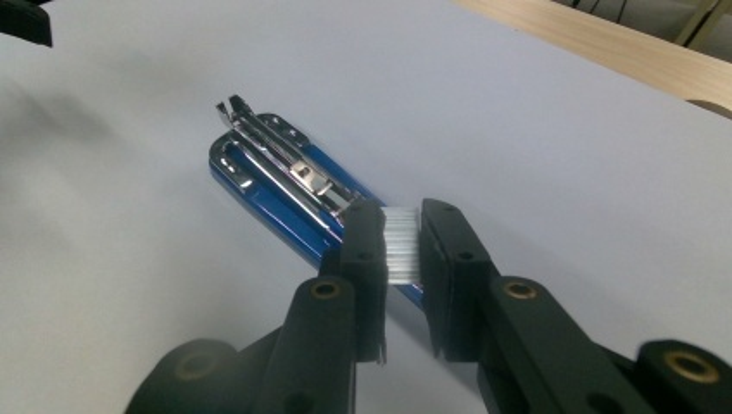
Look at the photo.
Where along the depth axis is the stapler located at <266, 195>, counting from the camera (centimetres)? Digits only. 21.6
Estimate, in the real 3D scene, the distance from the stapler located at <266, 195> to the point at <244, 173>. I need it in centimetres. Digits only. 2.1
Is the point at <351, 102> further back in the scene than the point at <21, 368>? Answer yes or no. Yes.
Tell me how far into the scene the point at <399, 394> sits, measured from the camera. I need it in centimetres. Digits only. 16.5
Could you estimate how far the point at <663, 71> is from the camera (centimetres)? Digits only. 30.7
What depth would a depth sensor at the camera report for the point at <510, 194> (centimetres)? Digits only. 22.1
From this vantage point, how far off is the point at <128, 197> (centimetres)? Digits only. 23.7
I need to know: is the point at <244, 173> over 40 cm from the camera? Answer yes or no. No.
